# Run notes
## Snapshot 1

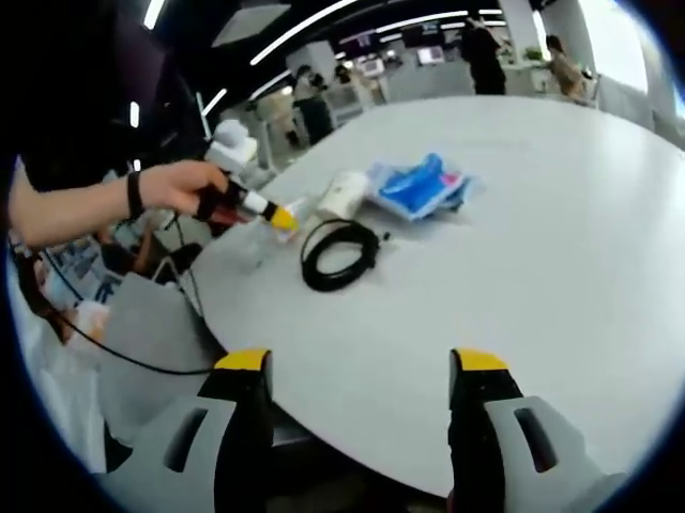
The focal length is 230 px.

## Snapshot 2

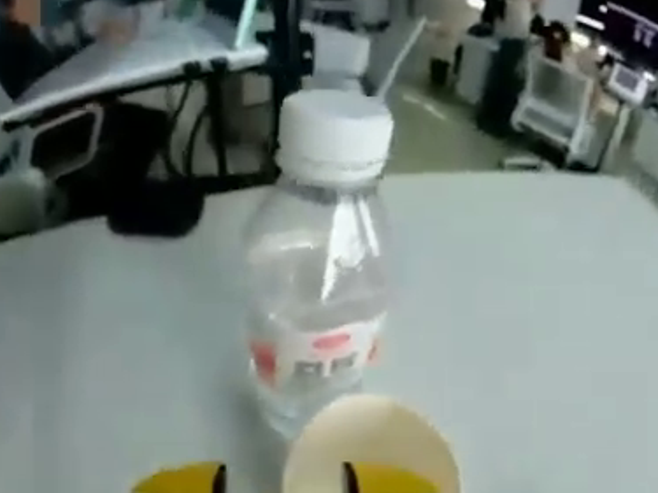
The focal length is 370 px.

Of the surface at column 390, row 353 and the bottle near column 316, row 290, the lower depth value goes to the bottle near column 316, row 290.
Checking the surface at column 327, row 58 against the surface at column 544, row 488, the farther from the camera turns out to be the surface at column 327, row 58.
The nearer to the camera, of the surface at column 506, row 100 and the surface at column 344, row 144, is the surface at column 344, row 144.
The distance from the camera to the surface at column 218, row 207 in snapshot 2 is 36 cm.
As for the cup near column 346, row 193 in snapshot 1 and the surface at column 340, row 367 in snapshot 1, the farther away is the cup near column 346, row 193 in snapshot 1.
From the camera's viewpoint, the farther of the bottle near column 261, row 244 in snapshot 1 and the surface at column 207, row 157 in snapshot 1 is the bottle near column 261, row 244 in snapshot 1.
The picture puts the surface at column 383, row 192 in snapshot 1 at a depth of 29 cm.
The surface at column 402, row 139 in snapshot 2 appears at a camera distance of 262 cm.
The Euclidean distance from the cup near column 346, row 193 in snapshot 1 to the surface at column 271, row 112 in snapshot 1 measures 467 cm.
